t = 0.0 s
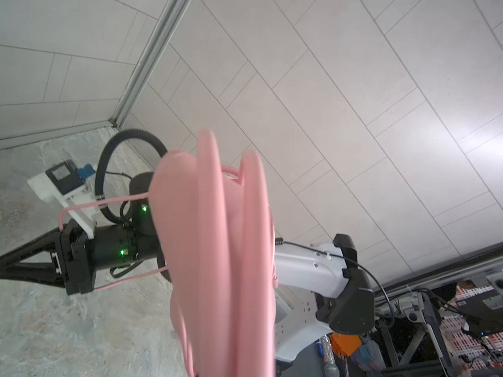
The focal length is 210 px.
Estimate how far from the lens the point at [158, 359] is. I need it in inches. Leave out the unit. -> 16.0
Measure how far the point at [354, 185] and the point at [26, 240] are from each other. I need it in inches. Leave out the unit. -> 31.2
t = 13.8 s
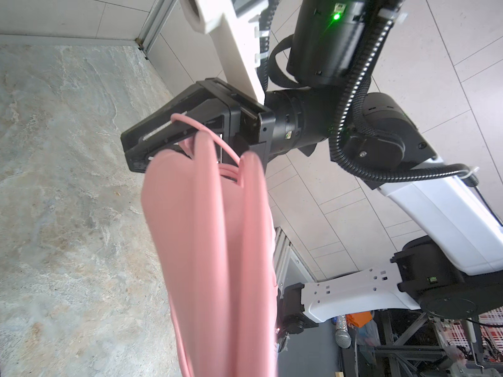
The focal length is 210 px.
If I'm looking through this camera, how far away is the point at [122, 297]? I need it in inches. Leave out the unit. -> 12.7
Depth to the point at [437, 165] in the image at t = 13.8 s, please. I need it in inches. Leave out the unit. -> 8.8
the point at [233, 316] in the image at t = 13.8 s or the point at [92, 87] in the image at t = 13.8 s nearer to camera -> point at [233, 316] in the image at t = 13.8 s
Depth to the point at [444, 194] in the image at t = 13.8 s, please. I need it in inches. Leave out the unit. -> 9.2
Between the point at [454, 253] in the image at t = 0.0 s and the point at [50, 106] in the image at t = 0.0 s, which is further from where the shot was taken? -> point at [454, 253] in the image at t = 0.0 s
